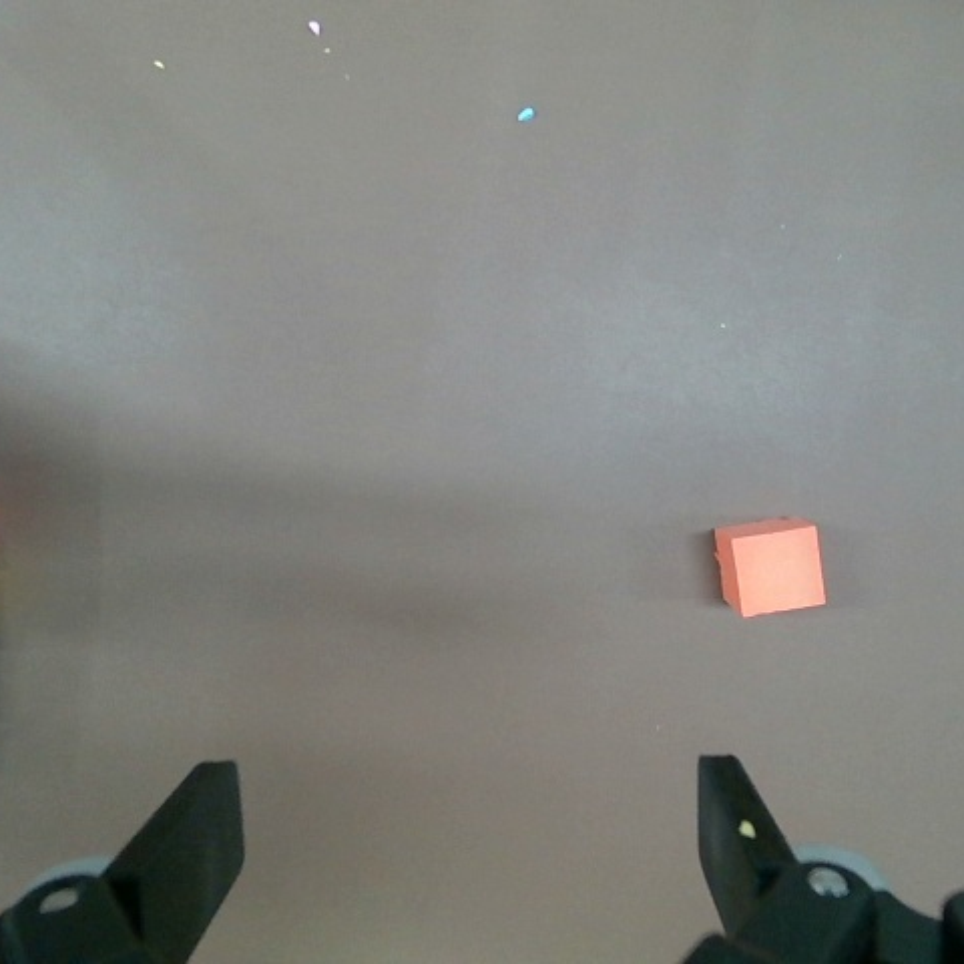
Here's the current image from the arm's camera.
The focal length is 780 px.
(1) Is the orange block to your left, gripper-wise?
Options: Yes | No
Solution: No
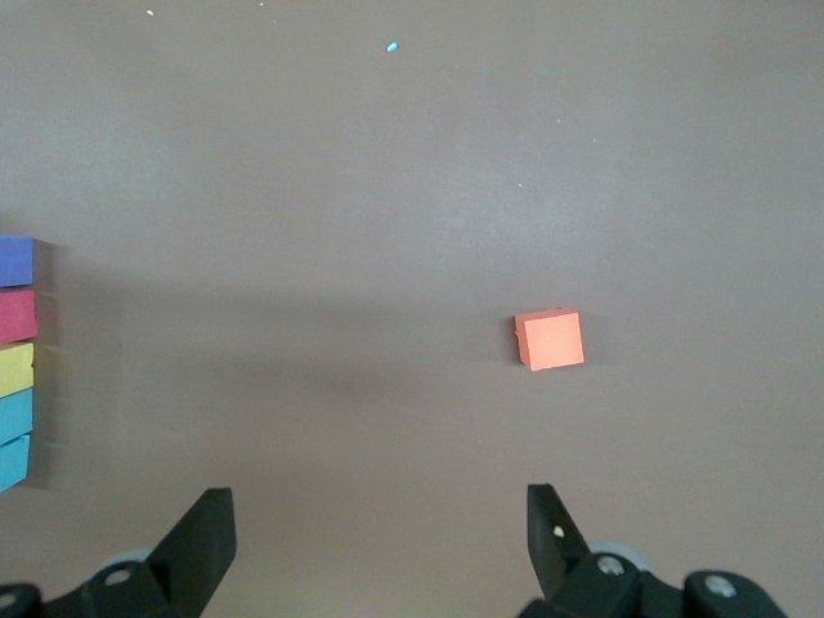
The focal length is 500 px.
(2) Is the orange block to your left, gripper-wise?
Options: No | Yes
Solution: No
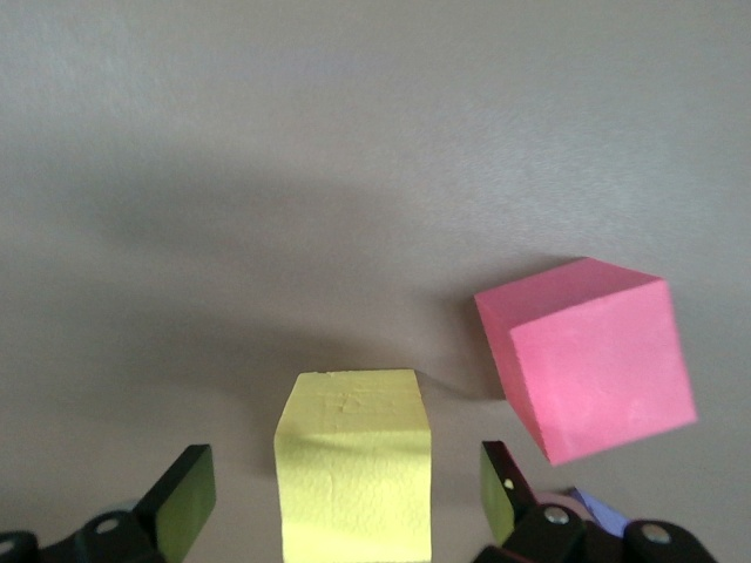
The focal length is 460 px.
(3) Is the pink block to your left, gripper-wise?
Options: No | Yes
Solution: No
